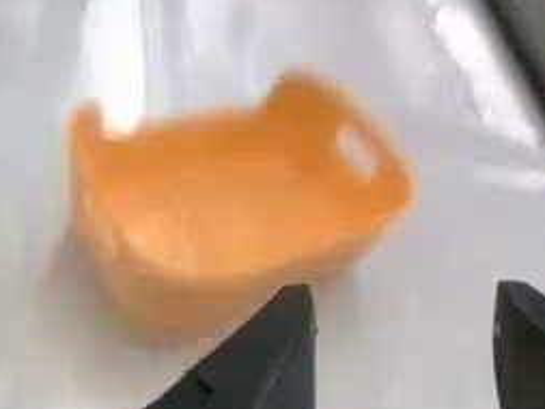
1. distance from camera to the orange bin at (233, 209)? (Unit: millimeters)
371 mm
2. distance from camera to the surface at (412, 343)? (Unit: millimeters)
359 mm
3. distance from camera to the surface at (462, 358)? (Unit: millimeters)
363 mm
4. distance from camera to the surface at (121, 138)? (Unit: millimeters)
337 mm
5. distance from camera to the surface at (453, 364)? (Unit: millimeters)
359 mm
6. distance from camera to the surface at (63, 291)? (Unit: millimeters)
311 mm
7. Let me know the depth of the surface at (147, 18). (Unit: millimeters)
463 mm
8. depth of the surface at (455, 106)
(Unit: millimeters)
526 mm
